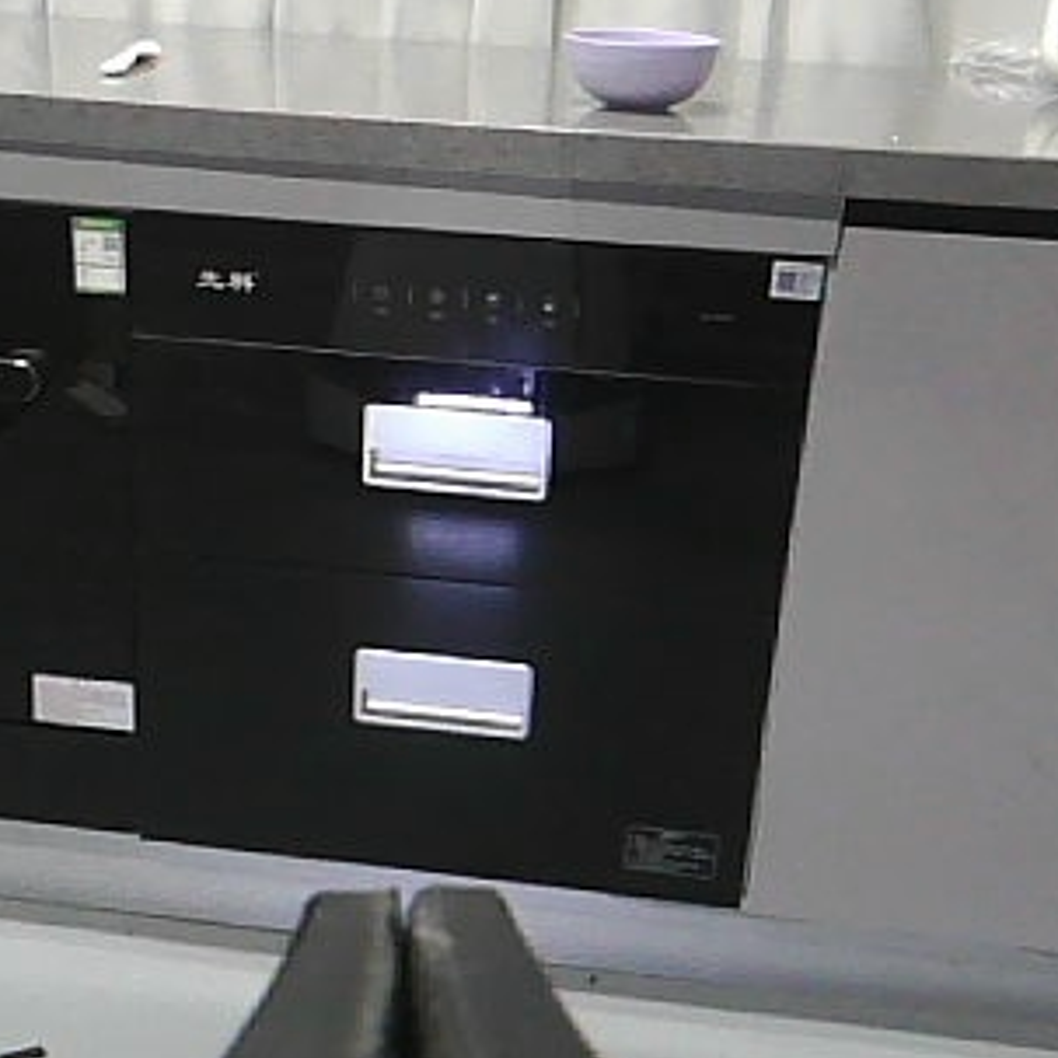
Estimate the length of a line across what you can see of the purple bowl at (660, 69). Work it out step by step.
Actual size ≈ 11.7 cm
Edge pixels: (574, 69), (710, 69)
Apparent size = 710 - 574 = 136 px
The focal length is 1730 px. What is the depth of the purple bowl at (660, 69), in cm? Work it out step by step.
Depth = focal length · actual size / apparent size = 1730 · 11.7 / 136 = 148.8 cm
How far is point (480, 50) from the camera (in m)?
1.832
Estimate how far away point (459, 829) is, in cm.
164.8
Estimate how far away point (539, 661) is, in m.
1.561
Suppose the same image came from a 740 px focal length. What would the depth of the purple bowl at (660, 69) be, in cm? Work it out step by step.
Depth = focal length · actual size / apparent size = 740 · 11.7 / 136 = 63.7 cm
